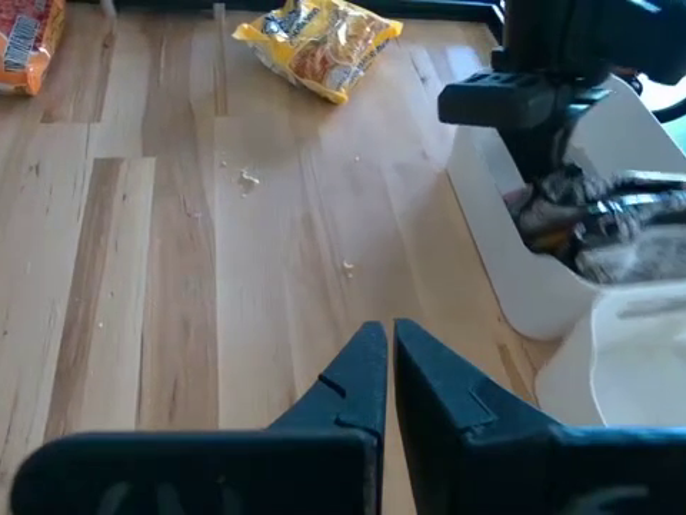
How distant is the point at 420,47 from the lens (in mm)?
504

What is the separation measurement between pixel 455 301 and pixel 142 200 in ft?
0.771

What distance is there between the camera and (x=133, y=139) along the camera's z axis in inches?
14.46

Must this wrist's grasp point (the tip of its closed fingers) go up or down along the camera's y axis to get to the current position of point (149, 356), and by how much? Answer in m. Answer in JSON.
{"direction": "down", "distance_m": 0.040}

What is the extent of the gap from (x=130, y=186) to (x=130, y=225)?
0.120 feet

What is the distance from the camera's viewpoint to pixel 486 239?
13.20 inches

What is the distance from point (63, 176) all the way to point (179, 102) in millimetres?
116

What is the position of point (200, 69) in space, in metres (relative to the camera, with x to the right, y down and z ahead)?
(-0.132, -0.175, 0.430)

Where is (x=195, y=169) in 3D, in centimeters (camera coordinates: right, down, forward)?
(-11.4, -6.8, 35.9)

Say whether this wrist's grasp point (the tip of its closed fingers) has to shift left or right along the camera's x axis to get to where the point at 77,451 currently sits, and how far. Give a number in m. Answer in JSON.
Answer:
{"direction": "left", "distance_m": 0.032}

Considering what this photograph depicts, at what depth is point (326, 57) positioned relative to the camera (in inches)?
16.08

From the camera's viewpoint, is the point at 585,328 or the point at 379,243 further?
the point at 379,243

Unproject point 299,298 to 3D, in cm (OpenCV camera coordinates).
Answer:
(-2.9, 2.7, 30.8)

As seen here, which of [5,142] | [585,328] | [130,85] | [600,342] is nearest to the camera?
[585,328]

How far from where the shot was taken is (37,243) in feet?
0.995

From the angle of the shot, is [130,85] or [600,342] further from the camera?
[130,85]

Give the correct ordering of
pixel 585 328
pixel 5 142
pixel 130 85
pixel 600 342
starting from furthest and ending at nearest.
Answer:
pixel 130 85
pixel 5 142
pixel 600 342
pixel 585 328

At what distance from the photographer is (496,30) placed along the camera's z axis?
0.538 m

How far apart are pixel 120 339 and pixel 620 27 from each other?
0.333 metres

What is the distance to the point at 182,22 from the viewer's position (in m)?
0.469

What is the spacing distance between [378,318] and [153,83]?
0.291 meters

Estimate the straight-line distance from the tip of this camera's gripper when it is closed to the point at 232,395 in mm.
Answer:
185

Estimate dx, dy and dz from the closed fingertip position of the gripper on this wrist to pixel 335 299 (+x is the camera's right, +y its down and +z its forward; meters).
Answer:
(-0.017, 0.010, 0.203)

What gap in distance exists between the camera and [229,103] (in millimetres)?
408

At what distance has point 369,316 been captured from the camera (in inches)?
12.12

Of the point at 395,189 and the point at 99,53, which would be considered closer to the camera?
the point at 395,189

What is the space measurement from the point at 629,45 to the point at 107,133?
0.364 meters
